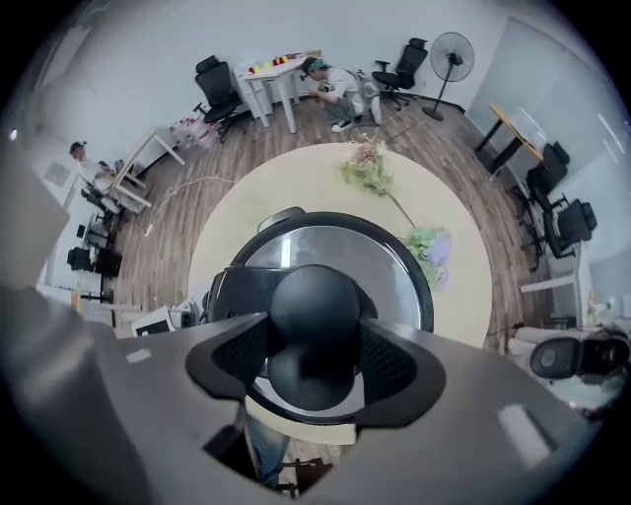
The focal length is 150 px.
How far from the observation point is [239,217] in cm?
45.5

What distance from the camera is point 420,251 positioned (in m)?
0.313

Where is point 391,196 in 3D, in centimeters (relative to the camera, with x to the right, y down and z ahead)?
(23.5, -15.3, 41.1)

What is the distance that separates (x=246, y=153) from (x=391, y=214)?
78.97 inches

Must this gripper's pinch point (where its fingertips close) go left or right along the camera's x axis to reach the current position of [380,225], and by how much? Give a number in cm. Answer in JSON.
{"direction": "right", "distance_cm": 18.9}

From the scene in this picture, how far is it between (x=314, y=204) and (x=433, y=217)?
37.0 cm

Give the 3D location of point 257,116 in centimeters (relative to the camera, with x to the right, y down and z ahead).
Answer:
(-92.7, -212.0, 187.8)

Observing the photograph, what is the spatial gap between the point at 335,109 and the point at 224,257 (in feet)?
6.016

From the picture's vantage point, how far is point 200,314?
7.72 inches

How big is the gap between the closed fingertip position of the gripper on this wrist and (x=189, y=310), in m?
0.211

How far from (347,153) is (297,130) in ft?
5.588

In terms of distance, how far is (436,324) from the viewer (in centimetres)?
29.8

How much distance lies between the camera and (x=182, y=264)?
52.25 inches

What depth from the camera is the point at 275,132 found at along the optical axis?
1.707m

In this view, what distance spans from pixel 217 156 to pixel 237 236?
2167 mm

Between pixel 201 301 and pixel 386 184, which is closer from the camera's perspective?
pixel 201 301

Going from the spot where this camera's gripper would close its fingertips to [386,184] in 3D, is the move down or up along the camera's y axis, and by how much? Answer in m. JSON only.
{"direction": "up", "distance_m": 0.234}

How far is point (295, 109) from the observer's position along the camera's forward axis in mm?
1855

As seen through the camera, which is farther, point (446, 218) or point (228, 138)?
point (228, 138)

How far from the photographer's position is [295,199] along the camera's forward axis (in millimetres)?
451

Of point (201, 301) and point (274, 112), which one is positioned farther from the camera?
point (274, 112)

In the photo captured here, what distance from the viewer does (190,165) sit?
180.1 centimetres

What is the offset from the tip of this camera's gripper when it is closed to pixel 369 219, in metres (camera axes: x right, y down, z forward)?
(0.161, -0.130, 0.295)

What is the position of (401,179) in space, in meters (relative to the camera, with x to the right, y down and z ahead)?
(0.290, -0.226, 0.429)

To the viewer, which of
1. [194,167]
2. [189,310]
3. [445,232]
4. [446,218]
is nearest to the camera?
[189,310]

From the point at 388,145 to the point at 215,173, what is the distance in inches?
85.99

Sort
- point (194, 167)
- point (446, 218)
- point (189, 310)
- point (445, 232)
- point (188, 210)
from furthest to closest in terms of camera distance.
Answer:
point (194, 167) → point (188, 210) → point (446, 218) → point (445, 232) → point (189, 310)
